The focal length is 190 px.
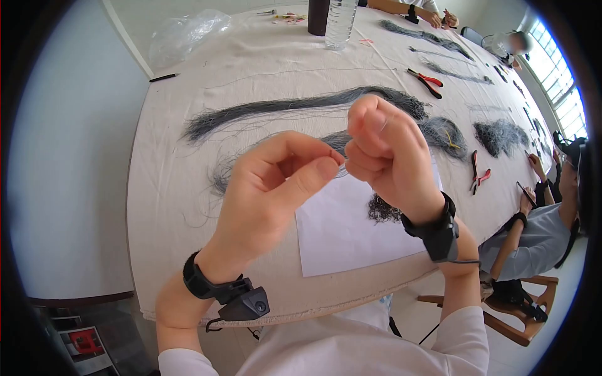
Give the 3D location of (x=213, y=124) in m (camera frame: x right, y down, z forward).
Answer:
(-0.169, -0.125, 0.330)

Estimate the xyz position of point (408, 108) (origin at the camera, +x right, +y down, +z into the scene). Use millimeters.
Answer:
(240, -179, 352)

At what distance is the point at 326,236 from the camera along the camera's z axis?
285 millimetres

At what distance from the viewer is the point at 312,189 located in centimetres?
13.3

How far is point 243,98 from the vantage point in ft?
1.160

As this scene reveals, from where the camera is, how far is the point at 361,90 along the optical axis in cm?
36.4

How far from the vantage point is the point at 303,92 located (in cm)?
35.9

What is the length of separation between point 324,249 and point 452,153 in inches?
13.92

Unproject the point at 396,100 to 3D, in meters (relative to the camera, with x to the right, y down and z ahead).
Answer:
(0.214, -0.198, 0.357)

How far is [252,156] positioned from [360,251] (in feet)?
0.742

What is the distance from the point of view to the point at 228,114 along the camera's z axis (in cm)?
33.6

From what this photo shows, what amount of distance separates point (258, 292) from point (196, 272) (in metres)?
0.065

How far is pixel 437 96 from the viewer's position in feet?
1.223

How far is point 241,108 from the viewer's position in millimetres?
345

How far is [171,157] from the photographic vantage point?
315 mm
